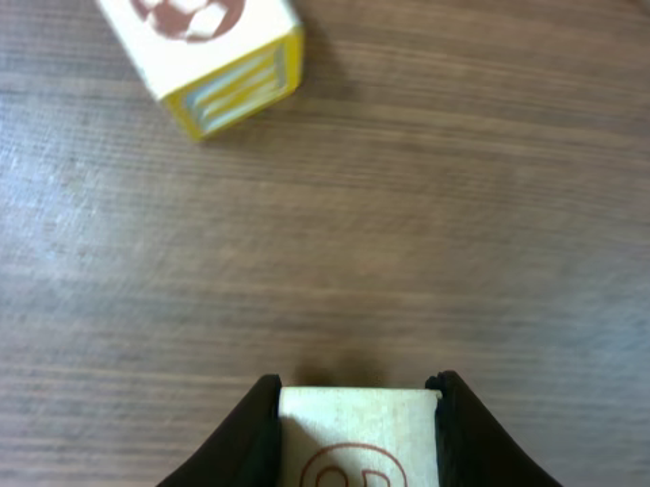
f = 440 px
Distance of the spot at pixel x=623, y=157 from camera < 6 cm? True or false? Answer: False
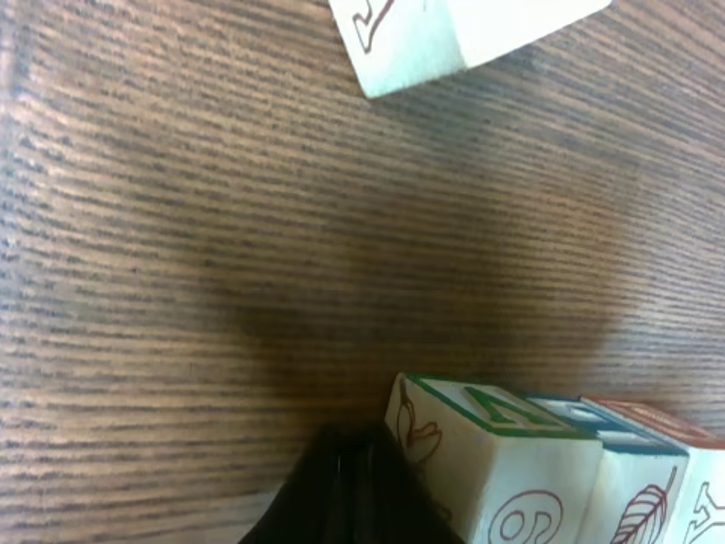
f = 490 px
Distance of the spot at pixel x=556, y=144 from camera < 20 cm? True or false? Answer: True
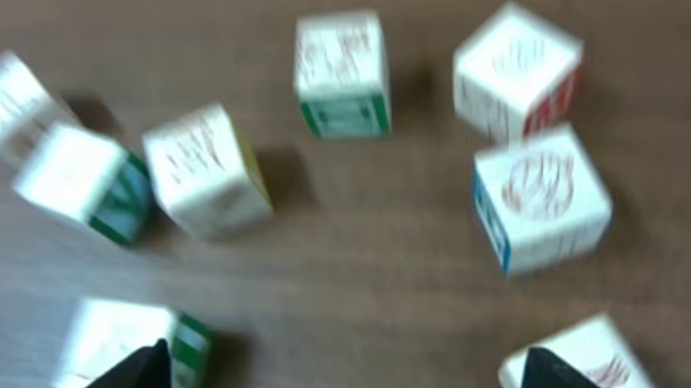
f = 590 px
Distance of the spot at pixel x=466, y=316 from camera < 35 cm? True or false? Answer: True
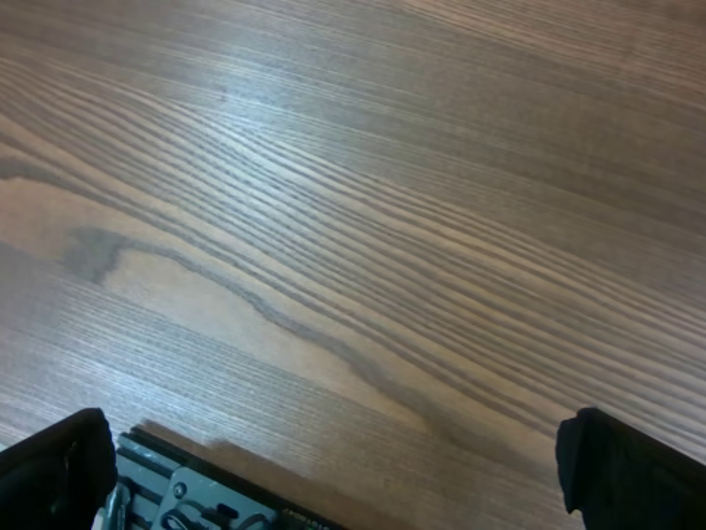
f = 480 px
Distance of the spot at pixel x=656, y=490 from camera < 10 cm? True or false? Answer: True
